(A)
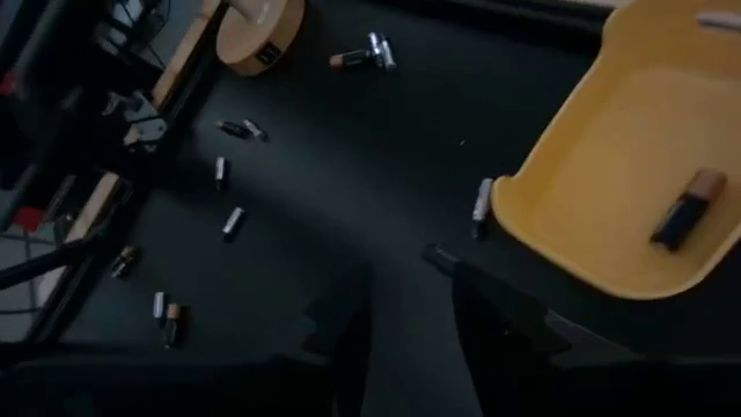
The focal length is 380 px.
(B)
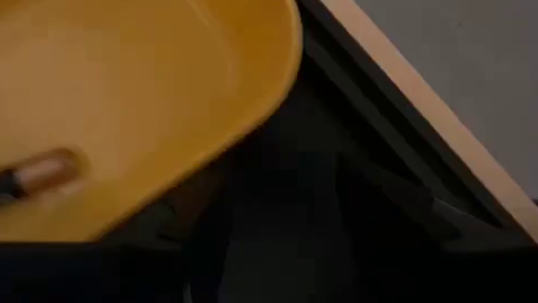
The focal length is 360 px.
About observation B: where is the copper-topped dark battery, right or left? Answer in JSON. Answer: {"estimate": "left"}
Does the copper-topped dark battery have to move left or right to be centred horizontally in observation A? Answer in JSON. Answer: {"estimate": "left"}
